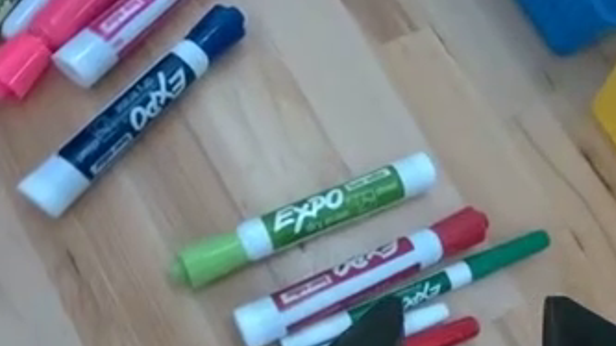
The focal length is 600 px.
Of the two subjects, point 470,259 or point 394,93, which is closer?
point 470,259

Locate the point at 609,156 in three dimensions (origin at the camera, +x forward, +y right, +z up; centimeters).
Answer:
(31.0, 16.6, 1.0)

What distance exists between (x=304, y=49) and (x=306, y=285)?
122 millimetres

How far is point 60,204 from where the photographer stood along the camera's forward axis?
25.5 cm

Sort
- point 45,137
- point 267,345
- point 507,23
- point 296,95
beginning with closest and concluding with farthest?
point 267,345 → point 45,137 → point 296,95 → point 507,23

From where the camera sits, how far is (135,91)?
0.884 feet

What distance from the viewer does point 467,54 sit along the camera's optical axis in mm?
320

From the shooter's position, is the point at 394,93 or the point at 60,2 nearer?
the point at 60,2

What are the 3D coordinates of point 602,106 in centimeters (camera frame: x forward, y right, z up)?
(30.5, 15.8, 3.7)

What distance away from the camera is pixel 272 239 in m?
0.255

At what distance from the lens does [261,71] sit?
0.300m

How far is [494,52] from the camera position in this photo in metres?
0.323

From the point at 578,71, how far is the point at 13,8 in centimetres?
28.0

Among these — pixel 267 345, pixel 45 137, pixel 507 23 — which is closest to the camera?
pixel 267 345

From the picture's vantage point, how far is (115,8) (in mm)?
284

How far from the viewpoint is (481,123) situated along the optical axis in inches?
12.07

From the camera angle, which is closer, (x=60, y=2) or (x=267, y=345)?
(x=267, y=345)

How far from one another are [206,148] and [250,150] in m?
0.019

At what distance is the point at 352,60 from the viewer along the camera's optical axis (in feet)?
1.015

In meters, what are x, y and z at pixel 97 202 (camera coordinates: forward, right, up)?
(0.268, -0.086, -0.013)

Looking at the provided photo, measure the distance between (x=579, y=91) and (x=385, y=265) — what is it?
0.531 feet

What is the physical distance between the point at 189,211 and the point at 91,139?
0.047m

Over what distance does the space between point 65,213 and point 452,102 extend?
7.31 inches
